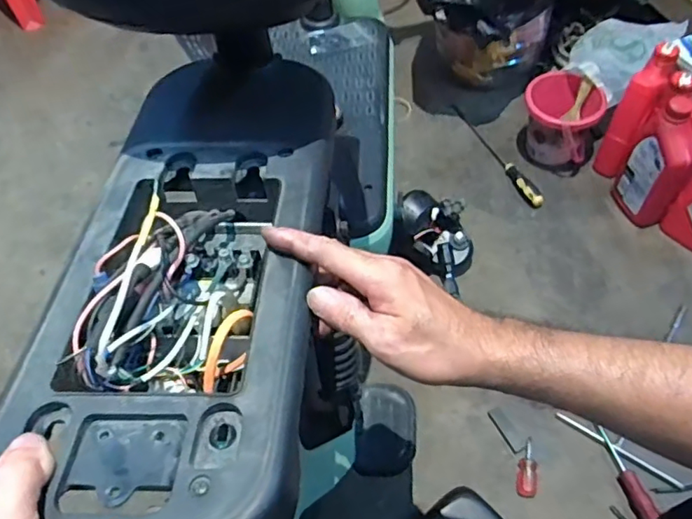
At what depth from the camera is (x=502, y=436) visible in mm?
801

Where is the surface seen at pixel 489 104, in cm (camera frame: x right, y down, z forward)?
(35.4, -37.4, 134.1)

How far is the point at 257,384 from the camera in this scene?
0.302 meters

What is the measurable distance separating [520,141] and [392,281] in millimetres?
996

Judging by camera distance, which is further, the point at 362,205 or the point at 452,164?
the point at 452,164

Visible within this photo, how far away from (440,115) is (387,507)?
89.7 cm

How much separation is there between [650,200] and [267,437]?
98.4 centimetres

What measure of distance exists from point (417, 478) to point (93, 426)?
60.2cm

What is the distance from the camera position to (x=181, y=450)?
0.283 metres

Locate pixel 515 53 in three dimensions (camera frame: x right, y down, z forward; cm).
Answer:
(40.2, -47.7, 129.6)

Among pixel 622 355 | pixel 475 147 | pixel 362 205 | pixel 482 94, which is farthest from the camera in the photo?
pixel 482 94

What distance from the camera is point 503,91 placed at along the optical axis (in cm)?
136.6

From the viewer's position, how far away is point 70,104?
1456mm

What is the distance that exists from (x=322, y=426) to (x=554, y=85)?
875mm

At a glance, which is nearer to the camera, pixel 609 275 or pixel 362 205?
pixel 362 205

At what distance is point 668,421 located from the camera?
285mm

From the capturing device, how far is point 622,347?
0.996ft

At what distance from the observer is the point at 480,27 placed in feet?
3.423

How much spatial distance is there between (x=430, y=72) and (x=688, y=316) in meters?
0.822

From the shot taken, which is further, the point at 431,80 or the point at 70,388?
the point at 431,80

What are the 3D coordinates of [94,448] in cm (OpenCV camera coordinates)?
(-13.1, 10.0, 28.8)

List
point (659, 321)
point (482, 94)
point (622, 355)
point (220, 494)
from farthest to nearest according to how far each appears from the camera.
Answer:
point (482, 94)
point (659, 321)
point (622, 355)
point (220, 494)

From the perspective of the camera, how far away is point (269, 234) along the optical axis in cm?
36.1
